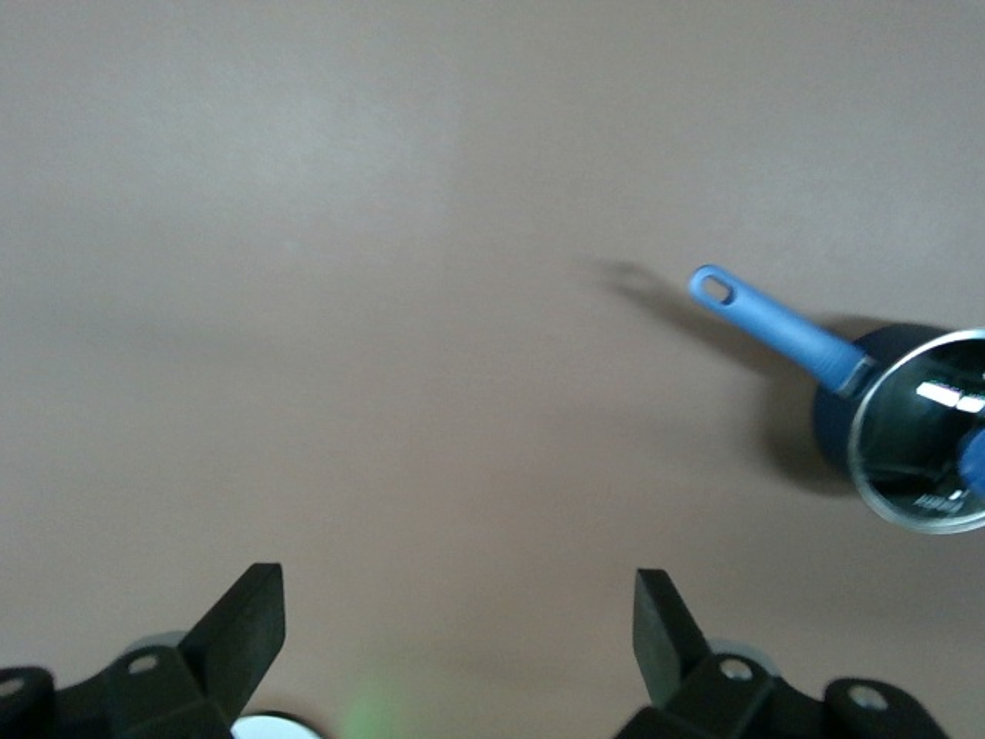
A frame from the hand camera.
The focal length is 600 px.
1. Once the photo is flipped left to right, which side of the frame holds the handle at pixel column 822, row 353, left or right?
[a] left
[b] right
a
2. With pixel columns counted from the left edge, is the centre column minus the handle's column negative or positive?
[a] negative
[b] positive
a
